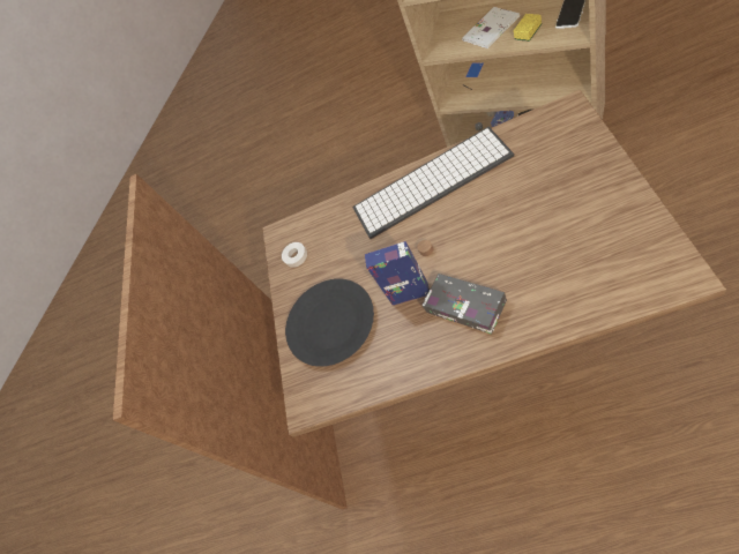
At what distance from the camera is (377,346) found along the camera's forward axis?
4.260ft

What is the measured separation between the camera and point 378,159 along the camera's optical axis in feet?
8.958

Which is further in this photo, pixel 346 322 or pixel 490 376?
pixel 490 376

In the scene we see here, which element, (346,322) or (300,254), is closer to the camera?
(346,322)

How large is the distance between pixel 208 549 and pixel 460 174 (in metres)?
1.668

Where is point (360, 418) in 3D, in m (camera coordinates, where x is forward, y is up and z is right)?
(2.078, -0.545, -0.034)

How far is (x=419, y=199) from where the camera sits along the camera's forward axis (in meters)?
1.455

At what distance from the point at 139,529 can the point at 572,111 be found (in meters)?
2.205

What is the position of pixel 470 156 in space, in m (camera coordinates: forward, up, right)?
(1.471, 0.324, 0.270)

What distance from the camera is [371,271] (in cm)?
120.4

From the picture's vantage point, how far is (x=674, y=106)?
2287 mm

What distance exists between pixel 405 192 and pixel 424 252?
21.3cm

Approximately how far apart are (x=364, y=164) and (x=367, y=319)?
1.573 m

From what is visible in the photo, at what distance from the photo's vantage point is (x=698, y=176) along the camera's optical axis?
2.103 meters

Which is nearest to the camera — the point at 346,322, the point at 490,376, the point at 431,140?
the point at 346,322

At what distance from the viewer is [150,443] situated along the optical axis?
7.724 ft

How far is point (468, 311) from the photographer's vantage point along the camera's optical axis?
3.996ft
